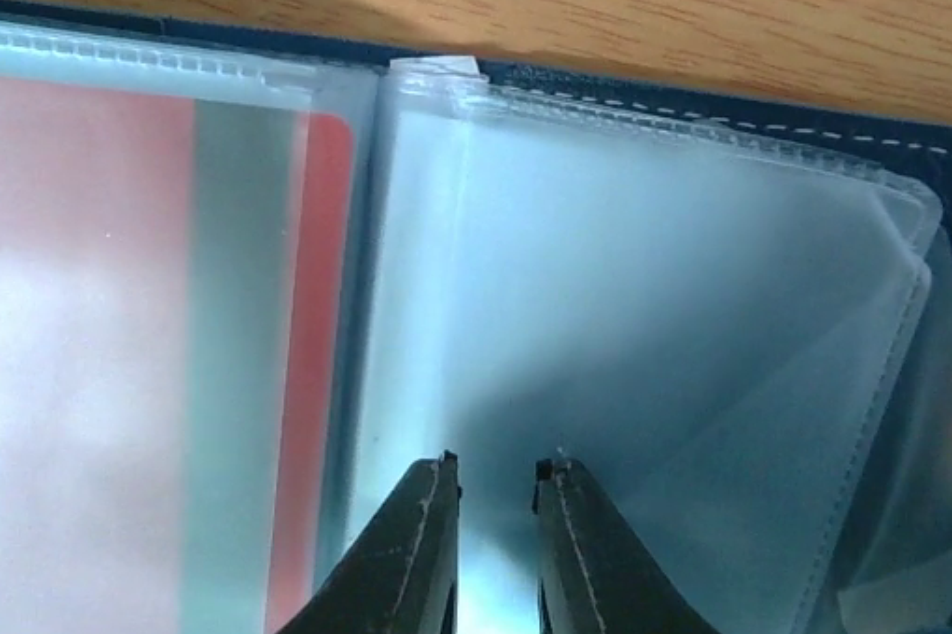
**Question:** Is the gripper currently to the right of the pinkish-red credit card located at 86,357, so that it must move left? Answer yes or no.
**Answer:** yes

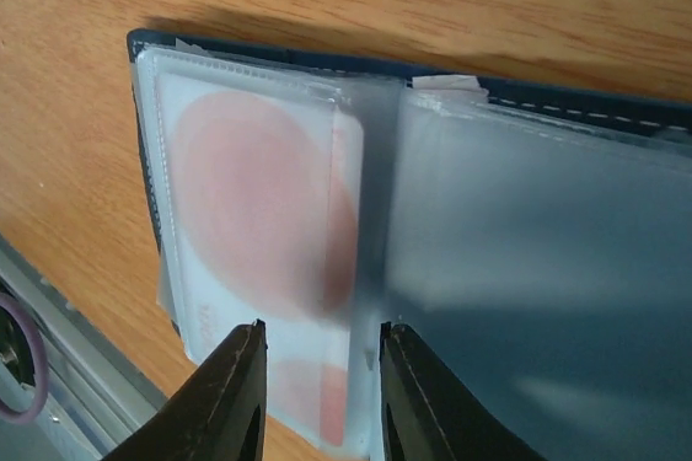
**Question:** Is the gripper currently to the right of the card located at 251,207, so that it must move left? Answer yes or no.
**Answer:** yes

